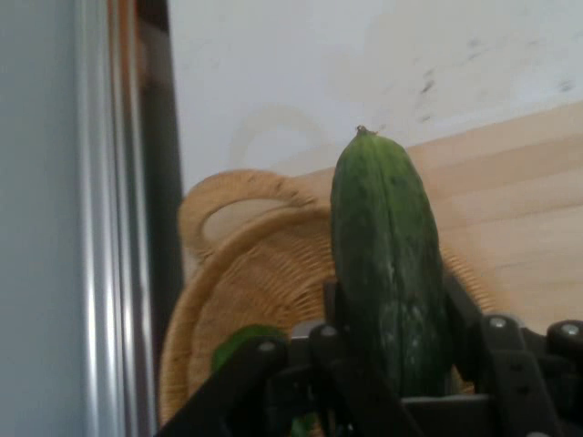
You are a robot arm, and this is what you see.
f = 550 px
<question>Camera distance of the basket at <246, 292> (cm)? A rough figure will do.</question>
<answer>43</answer>
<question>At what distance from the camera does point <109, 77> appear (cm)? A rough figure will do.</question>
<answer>54</answer>
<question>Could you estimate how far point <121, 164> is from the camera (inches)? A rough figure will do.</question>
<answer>21</answer>
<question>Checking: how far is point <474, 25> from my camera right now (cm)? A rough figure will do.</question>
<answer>42</answer>
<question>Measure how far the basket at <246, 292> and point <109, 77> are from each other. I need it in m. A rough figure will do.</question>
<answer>0.27</answer>
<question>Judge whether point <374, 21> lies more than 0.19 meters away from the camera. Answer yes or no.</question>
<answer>Yes.</answer>
